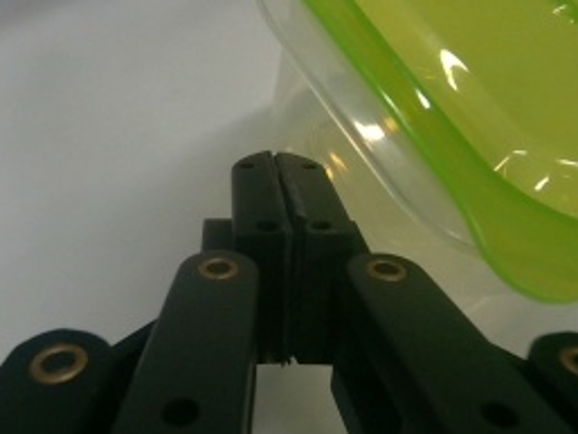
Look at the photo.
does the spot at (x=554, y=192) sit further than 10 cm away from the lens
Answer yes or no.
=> yes
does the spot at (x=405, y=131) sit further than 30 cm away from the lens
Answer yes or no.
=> no
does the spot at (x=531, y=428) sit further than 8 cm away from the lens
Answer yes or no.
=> no
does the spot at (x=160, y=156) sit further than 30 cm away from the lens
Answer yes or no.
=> no
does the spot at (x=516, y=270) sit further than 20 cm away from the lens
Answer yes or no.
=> no
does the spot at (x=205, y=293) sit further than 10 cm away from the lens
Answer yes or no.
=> no
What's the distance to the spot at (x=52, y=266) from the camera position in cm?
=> 11 cm
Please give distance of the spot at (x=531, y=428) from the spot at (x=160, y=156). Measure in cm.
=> 10 cm
